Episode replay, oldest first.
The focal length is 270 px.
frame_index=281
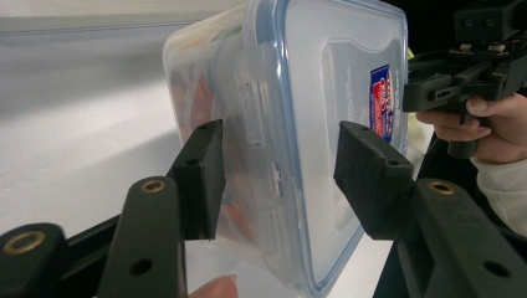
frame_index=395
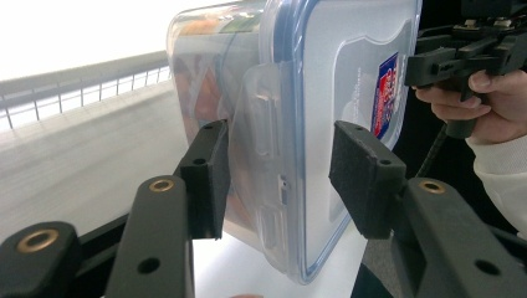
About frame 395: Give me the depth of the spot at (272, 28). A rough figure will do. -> 92 mm
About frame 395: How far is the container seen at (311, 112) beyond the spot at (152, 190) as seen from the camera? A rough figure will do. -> 38 mm
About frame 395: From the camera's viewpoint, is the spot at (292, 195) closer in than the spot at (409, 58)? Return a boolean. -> true
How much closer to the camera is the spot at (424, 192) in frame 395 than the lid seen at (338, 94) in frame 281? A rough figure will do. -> 79 mm
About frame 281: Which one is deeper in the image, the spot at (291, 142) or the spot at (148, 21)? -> the spot at (148, 21)
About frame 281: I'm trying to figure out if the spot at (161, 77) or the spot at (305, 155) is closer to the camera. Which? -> the spot at (305, 155)
